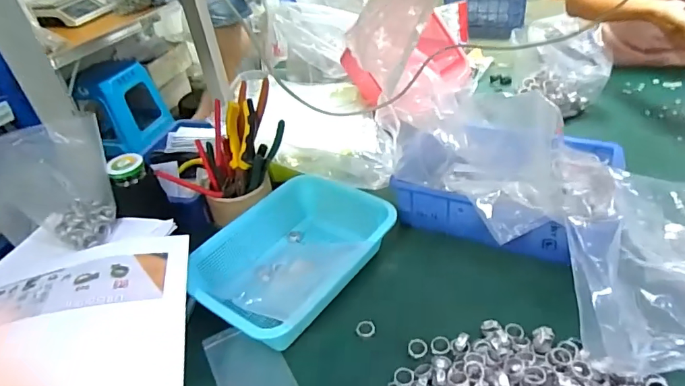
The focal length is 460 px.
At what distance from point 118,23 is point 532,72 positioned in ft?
6.407

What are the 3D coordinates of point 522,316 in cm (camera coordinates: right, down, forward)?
(21.6, 14.8, 54.6)

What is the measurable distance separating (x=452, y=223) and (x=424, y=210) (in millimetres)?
46

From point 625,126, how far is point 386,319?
611 mm

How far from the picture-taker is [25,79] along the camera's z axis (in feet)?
1.660

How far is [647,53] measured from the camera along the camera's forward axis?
105.0cm

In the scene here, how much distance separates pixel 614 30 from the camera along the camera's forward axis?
3.534 ft

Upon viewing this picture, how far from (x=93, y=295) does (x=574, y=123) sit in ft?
2.779

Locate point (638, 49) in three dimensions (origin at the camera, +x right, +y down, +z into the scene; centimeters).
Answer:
(68.7, -33.3, 105.8)

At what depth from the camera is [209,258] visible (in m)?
0.615

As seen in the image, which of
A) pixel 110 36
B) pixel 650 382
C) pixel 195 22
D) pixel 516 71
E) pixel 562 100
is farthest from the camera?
pixel 110 36

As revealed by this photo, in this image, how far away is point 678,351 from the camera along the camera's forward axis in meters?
0.459

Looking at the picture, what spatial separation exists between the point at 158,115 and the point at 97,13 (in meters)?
0.511

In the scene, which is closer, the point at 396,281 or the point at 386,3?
the point at 386,3

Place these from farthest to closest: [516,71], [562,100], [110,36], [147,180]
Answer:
[110,36], [516,71], [562,100], [147,180]

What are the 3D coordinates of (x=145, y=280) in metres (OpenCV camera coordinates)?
(-0.232, 0.103, 0.538)

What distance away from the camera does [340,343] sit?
55.4 centimetres

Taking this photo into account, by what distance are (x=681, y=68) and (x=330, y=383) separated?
1.086 metres

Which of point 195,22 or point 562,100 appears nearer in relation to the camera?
point 195,22

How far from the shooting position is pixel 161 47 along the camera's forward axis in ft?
8.624

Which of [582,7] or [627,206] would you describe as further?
[582,7]

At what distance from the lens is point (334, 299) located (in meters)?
0.600

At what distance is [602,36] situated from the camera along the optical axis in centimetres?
110.7
